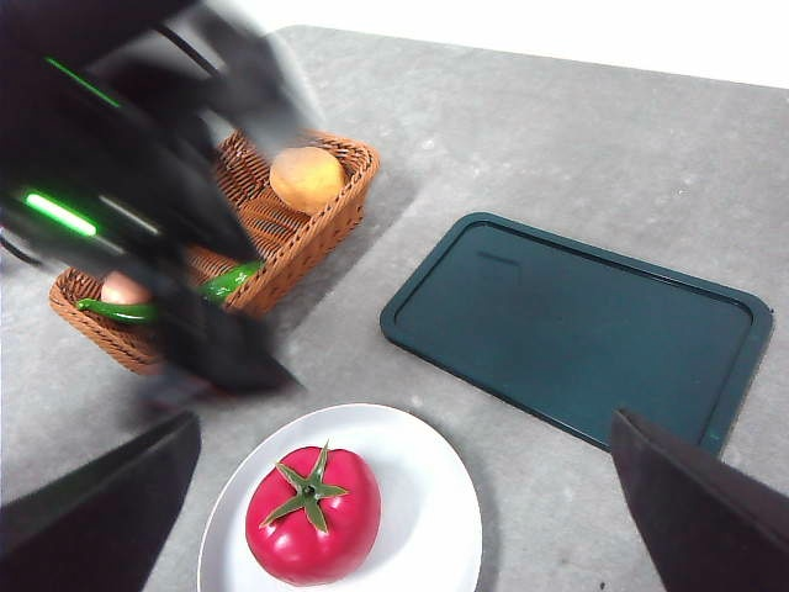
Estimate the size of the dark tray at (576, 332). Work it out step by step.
True size ≈ 26.7 cm
Opposite edges: (401, 286), (744, 392)
Size in the image = √((744 - 401)² + (392 - 286)²) = 359 px
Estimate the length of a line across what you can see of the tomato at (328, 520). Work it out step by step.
True size ≈ 7.9 cm
Opposite edges: (252, 495), (375, 536)
Size in the image = √((375 - 252)² + (536 - 495)²) = 130 px
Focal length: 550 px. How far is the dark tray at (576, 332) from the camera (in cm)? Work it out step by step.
Depth = focal length · true size / size in the image = 550 · 26.7 / 359 = 40.9 cm
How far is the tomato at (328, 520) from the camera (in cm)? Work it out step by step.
Depth = focal length · true size / size in the image = 550 · 7.9 / 130 = 33.4 cm
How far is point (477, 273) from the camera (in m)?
0.49
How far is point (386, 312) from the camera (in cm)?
47.7
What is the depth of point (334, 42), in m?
0.84
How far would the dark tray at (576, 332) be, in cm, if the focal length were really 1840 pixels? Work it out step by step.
Depth = focal length · true size / size in the image = 1840 · 26.7 / 359 = 136.8 cm
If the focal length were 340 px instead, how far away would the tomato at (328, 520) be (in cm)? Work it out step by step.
Depth = focal length · true size / size in the image = 340 · 7.9 / 130 = 20.7 cm
